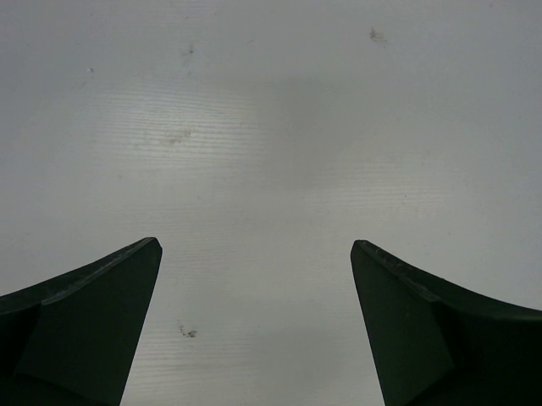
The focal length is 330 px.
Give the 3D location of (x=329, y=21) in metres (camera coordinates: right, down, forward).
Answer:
(0.064, -0.194, 0.341)

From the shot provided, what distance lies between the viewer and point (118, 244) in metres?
0.309

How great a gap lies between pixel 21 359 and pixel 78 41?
33.8 cm

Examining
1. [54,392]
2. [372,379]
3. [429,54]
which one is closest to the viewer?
[54,392]

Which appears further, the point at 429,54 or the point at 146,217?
the point at 429,54

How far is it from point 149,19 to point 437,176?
332 mm

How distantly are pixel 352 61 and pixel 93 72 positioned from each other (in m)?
0.258

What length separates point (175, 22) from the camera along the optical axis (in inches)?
12.75

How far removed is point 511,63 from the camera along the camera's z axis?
0.362 meters

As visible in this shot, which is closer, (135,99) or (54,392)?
(54,392)

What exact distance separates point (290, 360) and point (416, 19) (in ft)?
1.247

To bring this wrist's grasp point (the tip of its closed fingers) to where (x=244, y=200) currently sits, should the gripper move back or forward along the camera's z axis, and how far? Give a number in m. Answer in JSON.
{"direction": "forward", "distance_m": 0.174}

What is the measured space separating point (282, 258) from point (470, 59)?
0.297 metres

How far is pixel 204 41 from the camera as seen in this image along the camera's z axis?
326mm

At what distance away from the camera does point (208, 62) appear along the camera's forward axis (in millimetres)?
326

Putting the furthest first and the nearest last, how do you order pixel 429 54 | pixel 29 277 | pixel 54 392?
pixel 429 54
pixel 29 277
pixel 54 392

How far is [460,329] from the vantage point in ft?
0.218

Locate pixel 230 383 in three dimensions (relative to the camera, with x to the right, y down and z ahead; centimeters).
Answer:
(-3.5, 16.9, 31.5)

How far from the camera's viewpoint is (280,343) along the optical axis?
0.322 metres

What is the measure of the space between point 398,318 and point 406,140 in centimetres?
28.8

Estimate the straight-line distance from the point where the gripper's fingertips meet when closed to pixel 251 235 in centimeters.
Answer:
17.4

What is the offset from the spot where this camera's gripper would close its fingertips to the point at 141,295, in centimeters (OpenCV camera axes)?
(-4.4, 1.7, -2.1)

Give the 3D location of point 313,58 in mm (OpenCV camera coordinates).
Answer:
(47, -153, 337)

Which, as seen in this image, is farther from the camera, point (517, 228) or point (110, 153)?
point (517, 228)

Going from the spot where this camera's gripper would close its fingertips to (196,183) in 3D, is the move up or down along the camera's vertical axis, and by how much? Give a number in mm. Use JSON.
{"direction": "up", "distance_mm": 40}

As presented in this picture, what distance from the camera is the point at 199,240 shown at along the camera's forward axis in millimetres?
317

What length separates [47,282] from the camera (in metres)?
0.093
